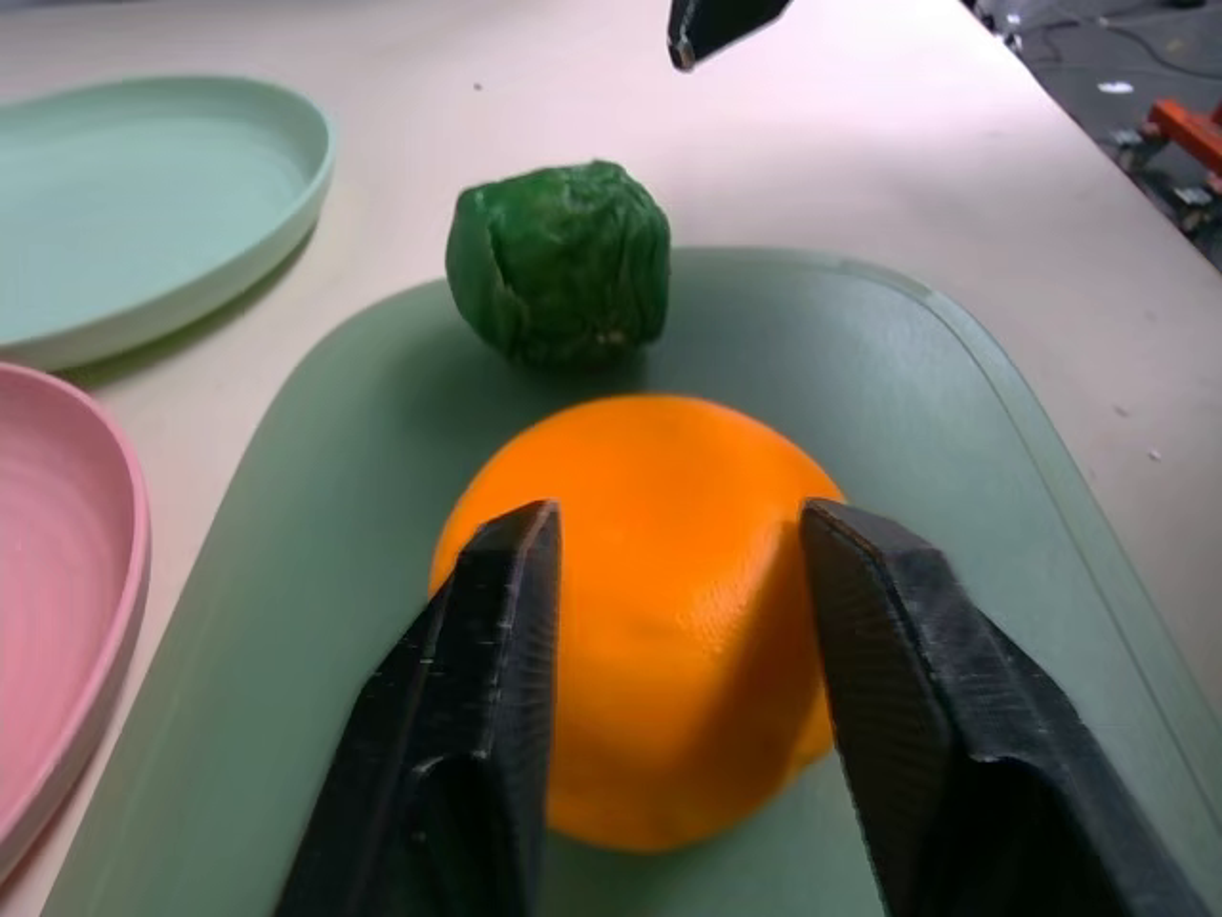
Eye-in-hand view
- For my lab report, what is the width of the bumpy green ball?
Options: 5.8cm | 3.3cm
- 5.8cm
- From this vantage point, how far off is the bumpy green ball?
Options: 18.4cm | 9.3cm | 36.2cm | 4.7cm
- 18.4cm
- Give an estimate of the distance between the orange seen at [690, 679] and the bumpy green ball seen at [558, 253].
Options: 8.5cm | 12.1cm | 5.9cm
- 12.1cm
